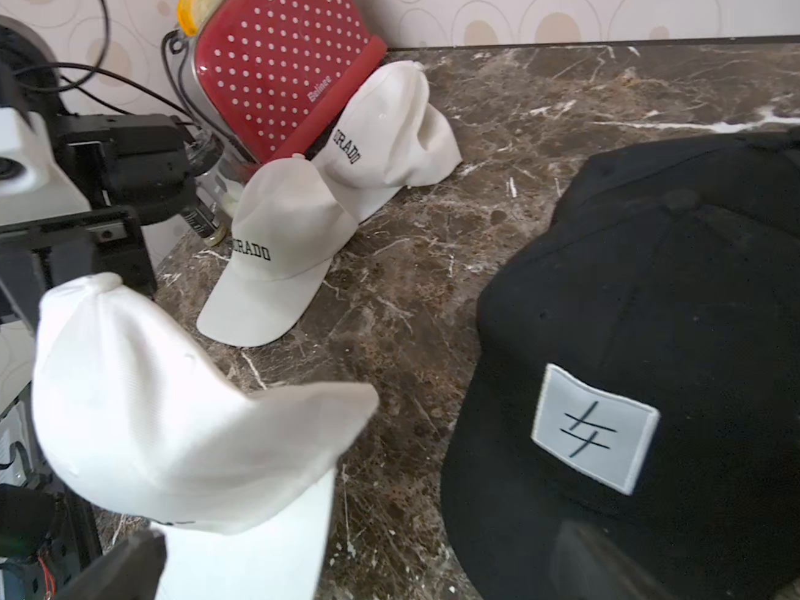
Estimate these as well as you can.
[request] Which side of the black brim near (506, 511) is the inner side, facing the black cap near (706, 379), in the image, left or right?
[reply] right
[request] After a quarter turn clockwise of the image, which of the black brim near (506, 511) or the black cap near (706, 379) lies closer to the right edge?
[reply] the black cap
[request] Pulled directly away from the camera, would the black cap near (706, 379) lead the way ahead of the black brim near (506, 511)?
[reply] no
[request] Suppose the black cap near (706, 379) leans over sideways onto the black brim near (506, 511). Which side of the black cap near (706, 379) should be propped, right or left, camera's view?
[reply] left
[request] Suppose a sound pulse were emitted from the camera. Which would it hit sooner, the black brim near (506, 511) or the black cap near (706, 379)?
[reply] the black cap
